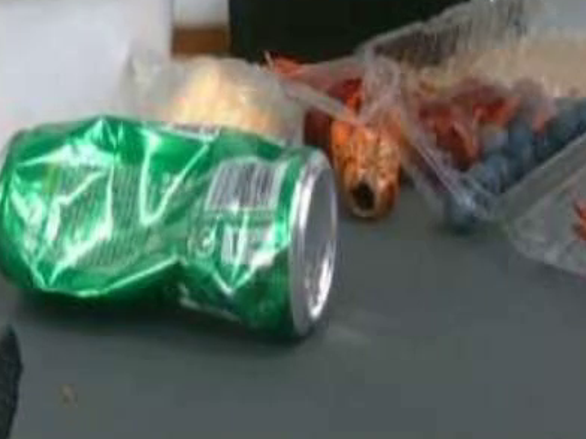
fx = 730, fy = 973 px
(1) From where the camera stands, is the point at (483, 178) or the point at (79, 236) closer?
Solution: The point at (79, 236).
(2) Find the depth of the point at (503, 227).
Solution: Around 35.1 centimeters.
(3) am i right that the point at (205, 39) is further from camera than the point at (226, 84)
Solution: Yes.
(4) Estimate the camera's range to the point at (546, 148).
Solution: Around 43.9 centimeters.
